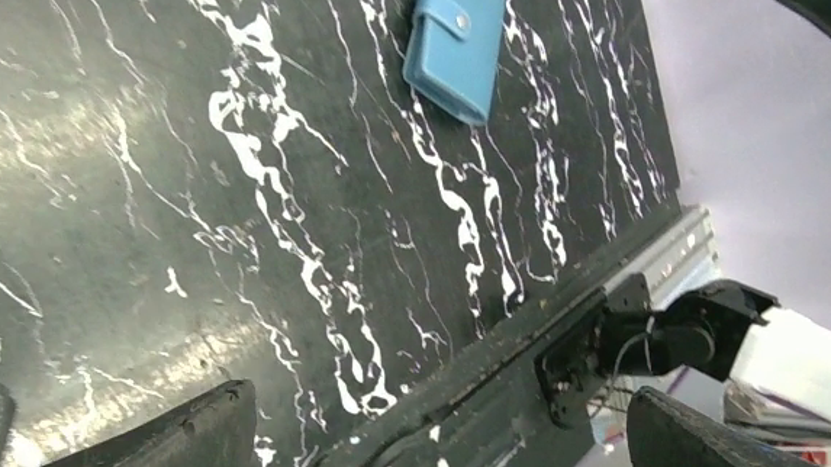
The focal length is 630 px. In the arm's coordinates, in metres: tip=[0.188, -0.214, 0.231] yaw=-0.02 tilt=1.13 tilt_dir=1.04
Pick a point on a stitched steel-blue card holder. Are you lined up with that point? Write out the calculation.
Stitched steel-blue card holder: at (461, 0)
Where the gripper would land if lowered vertically: (115, 366)
Error right in the picture ≈ 0.214 m
Error up in the picture ≈ 0.252 m
Picture right, in the arm's axes = (cos(yaw), sin(yaw)) = (cos(-0.02), sin(-0.02)) = (1.000, -0.020)
Picture up, in the arm's axes = (-sin(yaw), cos(yaw)) = (0.020, 1.000)
Move = error right × picture right + error up × picture up = 0.214 × (1.000, -0.020) + 0.252 × (0.020, 1.000) = (0.219, 0.248) m
Goal = tip + move = (0.188, -0.214) + (0.219, 0.248) = (0.407, 0.034) m
Length of the move = √(0.219² + 0.248²) = 0.331 m
Lined up (within 0.02 m)? 0.331 ≥ 0.02, so no
